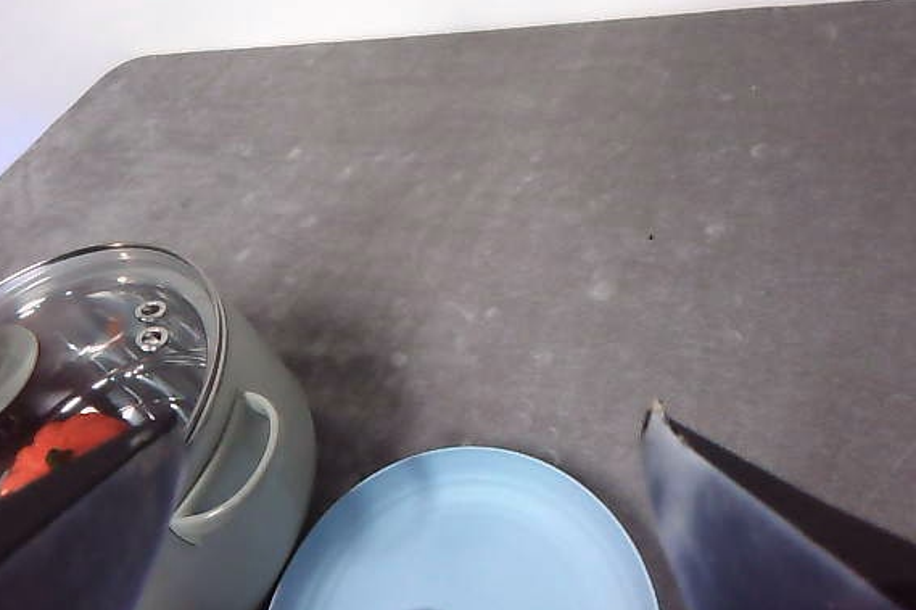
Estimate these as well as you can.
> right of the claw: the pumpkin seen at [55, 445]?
no
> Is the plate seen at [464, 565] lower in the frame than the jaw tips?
yes
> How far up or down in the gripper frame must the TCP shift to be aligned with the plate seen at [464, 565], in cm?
20.8 cm down
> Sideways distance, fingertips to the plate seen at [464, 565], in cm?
2.8 cm right
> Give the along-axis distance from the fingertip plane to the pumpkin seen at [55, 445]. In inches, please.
9.0 in
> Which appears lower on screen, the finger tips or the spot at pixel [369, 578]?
the spot at pixel [369, 578]
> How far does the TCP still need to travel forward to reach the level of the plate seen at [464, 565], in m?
0.196 m
